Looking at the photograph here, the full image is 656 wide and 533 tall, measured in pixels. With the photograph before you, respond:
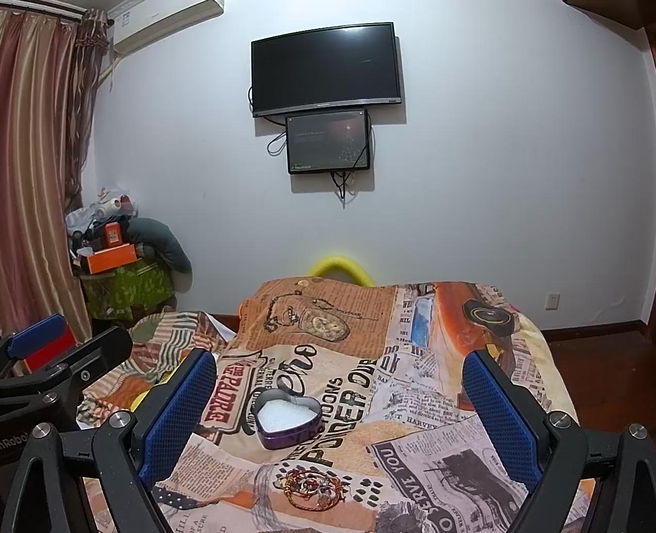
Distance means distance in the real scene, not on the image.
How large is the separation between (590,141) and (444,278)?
116.6cm

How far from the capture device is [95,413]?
617 mm

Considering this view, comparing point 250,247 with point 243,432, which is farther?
point 250,247

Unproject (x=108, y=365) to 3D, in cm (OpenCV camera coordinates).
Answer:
(-10.8, 4.8, 12.2)

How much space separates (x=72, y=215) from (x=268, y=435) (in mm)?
1983

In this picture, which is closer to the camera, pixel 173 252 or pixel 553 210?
pixel 553 210

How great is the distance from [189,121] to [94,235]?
2.746ft

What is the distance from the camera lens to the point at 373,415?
43.7 cm

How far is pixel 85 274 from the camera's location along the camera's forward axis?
4.607 ft

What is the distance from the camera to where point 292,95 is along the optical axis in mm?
1372

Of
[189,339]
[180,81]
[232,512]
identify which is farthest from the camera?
[180,81]

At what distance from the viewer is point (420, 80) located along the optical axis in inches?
51.20

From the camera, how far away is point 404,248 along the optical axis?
155.2cm

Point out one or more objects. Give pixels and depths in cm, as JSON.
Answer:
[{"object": "heart tin", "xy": [288, 421], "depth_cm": 41.4}]

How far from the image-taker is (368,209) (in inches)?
60.35

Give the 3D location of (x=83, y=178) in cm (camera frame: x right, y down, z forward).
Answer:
(-172.7, -61.5, 168.7)

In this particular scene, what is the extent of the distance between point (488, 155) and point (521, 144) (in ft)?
0.65

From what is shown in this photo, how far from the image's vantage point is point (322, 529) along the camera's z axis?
219 millimetres
